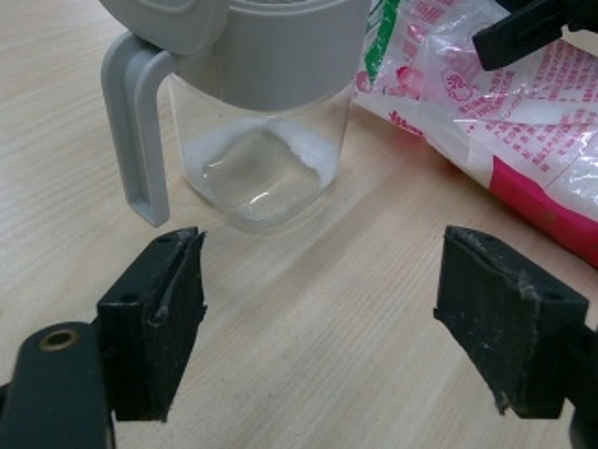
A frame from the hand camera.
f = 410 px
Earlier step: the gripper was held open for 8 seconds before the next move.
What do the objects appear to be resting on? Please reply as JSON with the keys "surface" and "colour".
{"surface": "wood-grain tabletop", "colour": "light beige"}

Can you tell how much farther the camera is from the spot at x=415, y=109 than from the jar @ x=268, y=122?
By about 56 mm.

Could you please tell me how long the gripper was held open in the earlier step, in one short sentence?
The gripper was held open for 8 seconds.

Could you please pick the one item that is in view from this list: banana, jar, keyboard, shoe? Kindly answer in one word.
Jar

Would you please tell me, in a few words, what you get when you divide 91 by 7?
It is thirteen.

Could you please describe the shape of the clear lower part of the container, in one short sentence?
It is roughly cylindrical with a rounded bottom edge.

